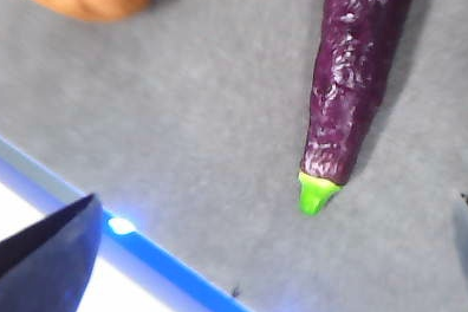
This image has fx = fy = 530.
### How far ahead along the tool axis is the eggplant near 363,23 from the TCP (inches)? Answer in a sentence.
To be level with the eggplant near 363,23, the gripper must still advance 5.0 inches.

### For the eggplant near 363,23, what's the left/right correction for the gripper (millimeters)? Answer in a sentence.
The lateral move that lines the hand up with the eggplant near 363,23 is 38 millimeters right.

